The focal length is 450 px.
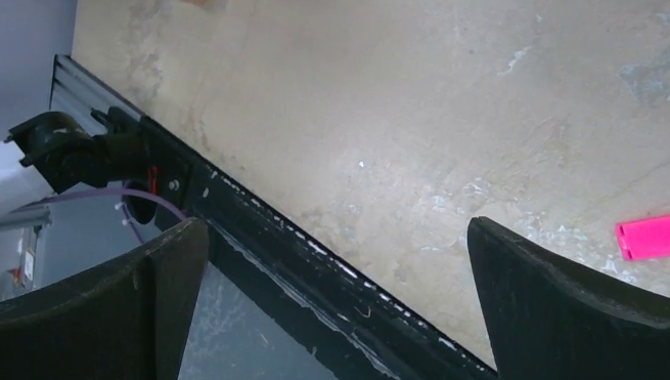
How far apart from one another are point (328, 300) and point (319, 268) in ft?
0.110

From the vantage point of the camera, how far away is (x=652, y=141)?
282 mm

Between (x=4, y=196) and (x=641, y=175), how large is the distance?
0.589 m

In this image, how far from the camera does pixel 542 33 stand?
311 mm

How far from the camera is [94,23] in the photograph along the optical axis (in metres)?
0.669

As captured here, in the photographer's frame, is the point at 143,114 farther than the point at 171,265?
Yes

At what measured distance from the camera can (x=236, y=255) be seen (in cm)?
52.8

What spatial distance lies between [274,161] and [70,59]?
48.3cm

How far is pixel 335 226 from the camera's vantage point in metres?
0.446

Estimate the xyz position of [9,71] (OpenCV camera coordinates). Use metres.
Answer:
(-0.518, -0.189, 0.701)

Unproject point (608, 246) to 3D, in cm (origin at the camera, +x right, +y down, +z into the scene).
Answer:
(19.0, 3.9, 30.5)

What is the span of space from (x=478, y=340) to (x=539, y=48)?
23.7 cm

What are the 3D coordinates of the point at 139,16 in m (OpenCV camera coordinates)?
(-0.265, -0.235, 0.597)

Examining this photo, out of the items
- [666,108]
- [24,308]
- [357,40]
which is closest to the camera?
[24,308]

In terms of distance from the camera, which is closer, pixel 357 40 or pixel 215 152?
pixel 357 40

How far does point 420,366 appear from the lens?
0.404 m

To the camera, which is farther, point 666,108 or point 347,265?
point 347,265

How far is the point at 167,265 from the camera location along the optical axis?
11.5 cm

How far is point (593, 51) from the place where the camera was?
0.965ft

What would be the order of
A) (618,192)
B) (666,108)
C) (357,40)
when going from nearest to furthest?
(666,108), (618,192), (357,40)

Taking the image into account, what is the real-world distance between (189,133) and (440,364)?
15.60 inches

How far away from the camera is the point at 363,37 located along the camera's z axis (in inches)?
15.66

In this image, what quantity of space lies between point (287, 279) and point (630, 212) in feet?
1.067
